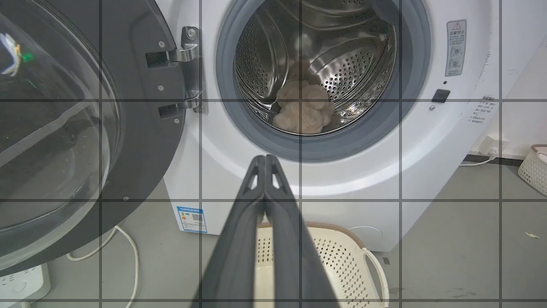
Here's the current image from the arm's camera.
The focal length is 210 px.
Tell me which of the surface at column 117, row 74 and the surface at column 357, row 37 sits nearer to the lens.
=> The surface at column 117, row 74, it seems.
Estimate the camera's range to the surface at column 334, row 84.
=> It's roughly 0.718m from the lens.
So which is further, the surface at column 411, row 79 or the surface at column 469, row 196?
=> The surface at column 469, row 196 is further.
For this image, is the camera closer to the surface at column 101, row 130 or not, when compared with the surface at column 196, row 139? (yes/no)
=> yes
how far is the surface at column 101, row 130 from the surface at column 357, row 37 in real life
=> They're about 0.704m apart.
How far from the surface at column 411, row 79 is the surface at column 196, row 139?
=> Approximately 0.387m.
